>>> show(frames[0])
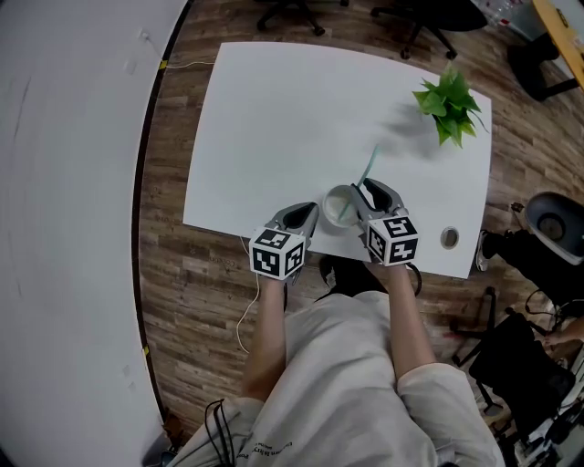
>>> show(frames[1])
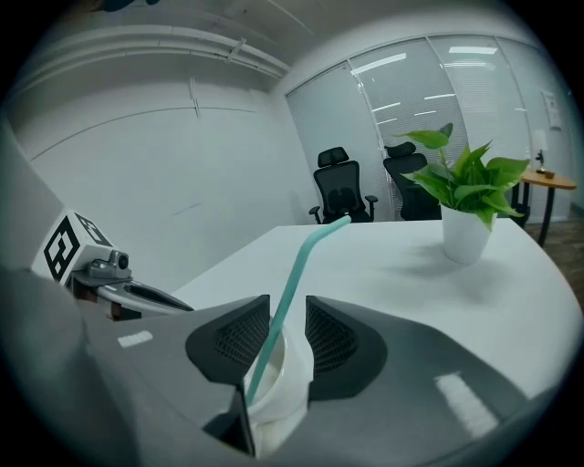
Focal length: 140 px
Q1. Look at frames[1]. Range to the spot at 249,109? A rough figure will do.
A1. About 151 cm

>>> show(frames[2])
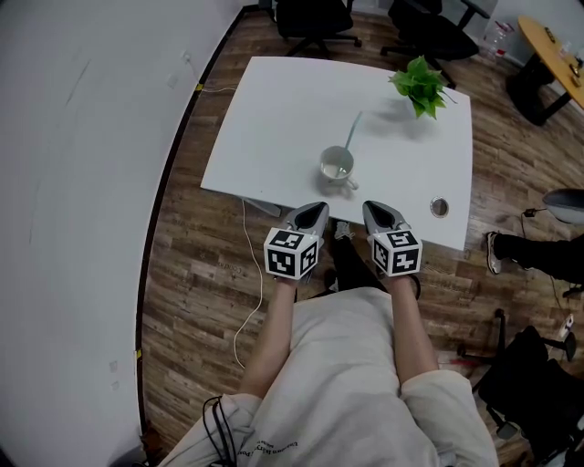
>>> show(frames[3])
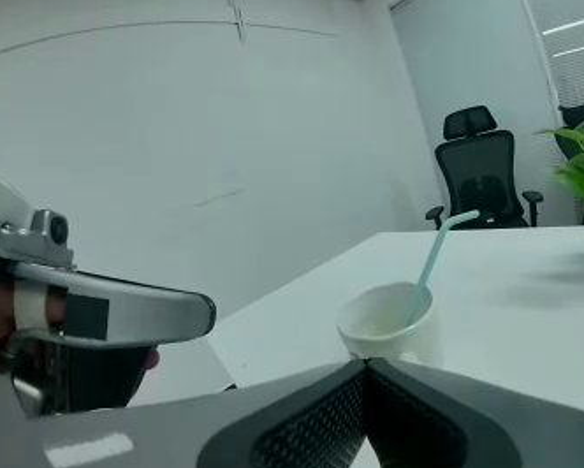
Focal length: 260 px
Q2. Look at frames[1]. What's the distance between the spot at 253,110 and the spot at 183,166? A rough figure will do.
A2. About 130 cm

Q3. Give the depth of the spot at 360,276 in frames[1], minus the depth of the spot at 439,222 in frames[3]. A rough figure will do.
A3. -113 cm

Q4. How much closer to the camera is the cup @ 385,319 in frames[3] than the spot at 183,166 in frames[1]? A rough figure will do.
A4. 77 cm

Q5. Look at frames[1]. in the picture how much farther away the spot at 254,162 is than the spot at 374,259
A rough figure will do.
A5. About 136 cm

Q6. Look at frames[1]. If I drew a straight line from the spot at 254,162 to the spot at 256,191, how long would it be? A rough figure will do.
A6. About 37 cm

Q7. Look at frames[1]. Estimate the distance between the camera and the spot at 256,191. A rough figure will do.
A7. About 165 cm

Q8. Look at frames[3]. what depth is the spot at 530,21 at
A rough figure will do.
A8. About 100 cm

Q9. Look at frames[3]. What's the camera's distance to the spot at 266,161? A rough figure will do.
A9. About 165 cm

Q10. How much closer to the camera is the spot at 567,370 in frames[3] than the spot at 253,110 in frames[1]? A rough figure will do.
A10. 142 cm

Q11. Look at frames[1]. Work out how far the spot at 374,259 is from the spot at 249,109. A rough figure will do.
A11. About 229 cm

